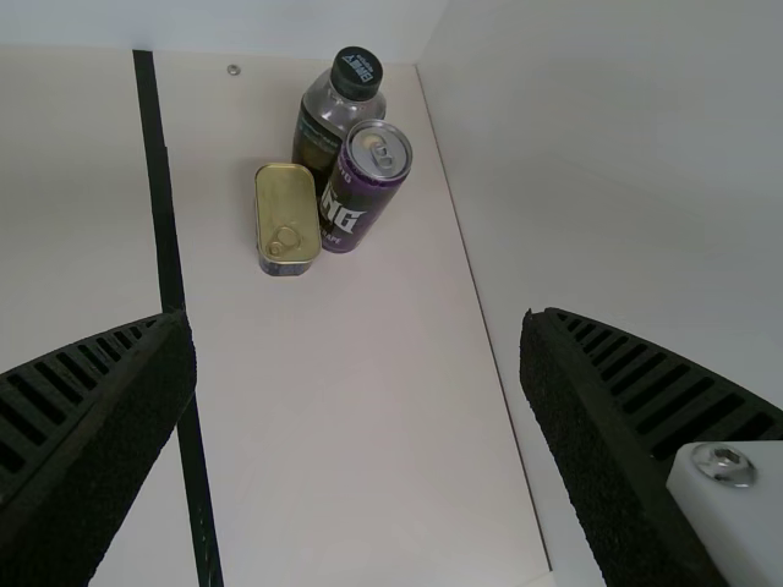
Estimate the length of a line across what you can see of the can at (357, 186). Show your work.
True span: about 5.0 cm
Edges: (332, 174), (388, 202)
Span in pixels = sqrt((388 - 332)^2 + (202 - 174)^2) = 63 px
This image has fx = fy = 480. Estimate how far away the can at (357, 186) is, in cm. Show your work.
Depth = focal length * true span / span in pixels = 480 * 5.0 / 63 = 38.1 cm
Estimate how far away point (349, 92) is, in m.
0.377
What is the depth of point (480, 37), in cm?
48.8
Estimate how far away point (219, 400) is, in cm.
42.2
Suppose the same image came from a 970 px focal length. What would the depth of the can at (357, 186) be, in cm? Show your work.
Depth = focal length * true span / span in pixels = 970 * 5.0 / 63 = 77.0 cm
